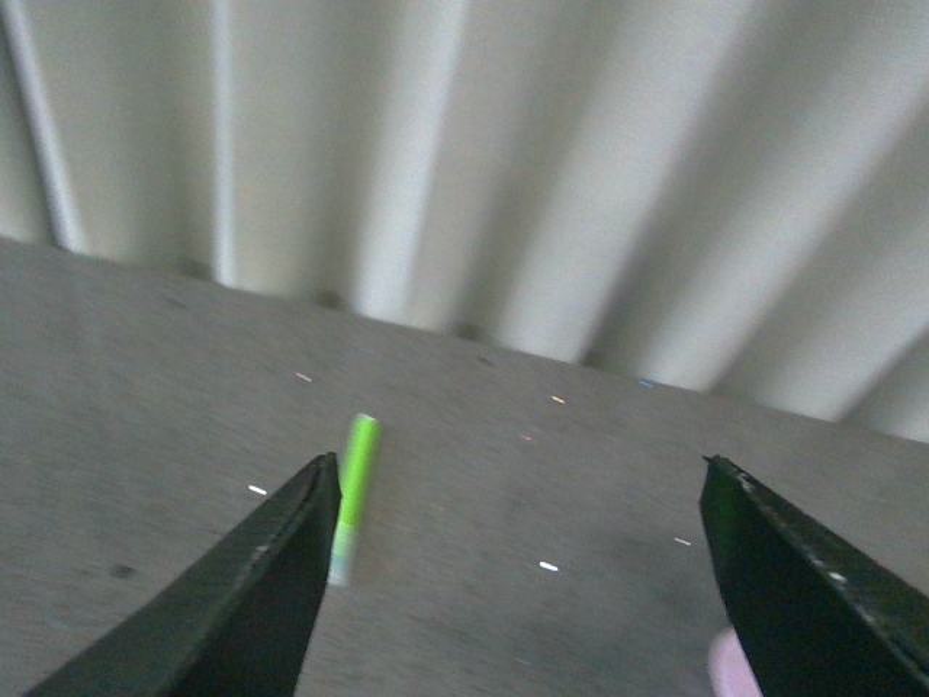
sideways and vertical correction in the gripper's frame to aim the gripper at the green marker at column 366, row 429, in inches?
The alignment correction needed for the green marker at column 366, row 429 in the tool frame is 3.4 inches left and 8.5 inches down.
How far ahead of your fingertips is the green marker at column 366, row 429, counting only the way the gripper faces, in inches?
Roughly 11.8 inches.
